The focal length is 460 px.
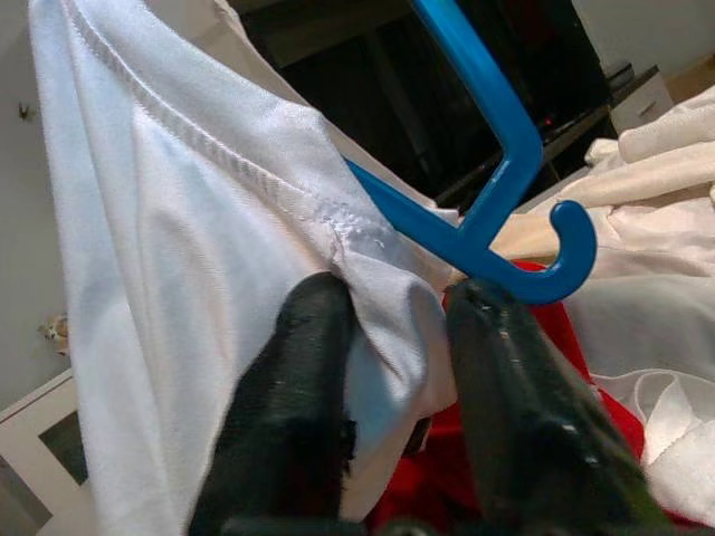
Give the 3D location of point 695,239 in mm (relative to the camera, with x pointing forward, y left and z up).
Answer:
(263, -196, 17)

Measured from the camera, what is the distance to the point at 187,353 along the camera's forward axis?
0.10 m

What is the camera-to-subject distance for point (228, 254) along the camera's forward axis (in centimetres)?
10.6

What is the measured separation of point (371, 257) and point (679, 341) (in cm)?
16.7

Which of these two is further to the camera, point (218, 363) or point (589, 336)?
point (589, 336)

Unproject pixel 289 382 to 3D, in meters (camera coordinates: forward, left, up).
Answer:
(0.063, 0.010, -0.016)

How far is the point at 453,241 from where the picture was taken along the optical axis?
4.20 inches

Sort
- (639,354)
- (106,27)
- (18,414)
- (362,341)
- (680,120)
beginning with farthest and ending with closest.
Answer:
1. (18,414)
2. (680,120)
3. (639,354)
4. (106,27)
5. (362,341)

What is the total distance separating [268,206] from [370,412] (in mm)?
53

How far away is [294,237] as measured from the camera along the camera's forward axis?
10.3cm

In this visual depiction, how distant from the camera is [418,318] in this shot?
0.288ft

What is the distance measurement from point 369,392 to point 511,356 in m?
0.03

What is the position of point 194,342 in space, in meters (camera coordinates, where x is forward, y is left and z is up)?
(0.104, 0.038, -0.017)

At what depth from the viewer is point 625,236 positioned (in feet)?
1.04

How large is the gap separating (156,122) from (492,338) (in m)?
0.11

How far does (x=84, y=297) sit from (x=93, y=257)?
0.01 m

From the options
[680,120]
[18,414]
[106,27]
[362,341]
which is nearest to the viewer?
[362,341]

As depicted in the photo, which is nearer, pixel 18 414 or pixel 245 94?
pixel 245 94

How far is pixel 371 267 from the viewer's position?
89 millimetres

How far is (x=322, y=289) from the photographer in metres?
0.08

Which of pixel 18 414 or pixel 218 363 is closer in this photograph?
pixel 218 363

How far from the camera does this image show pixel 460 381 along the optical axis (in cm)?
7.9

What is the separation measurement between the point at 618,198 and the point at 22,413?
43.81 inches
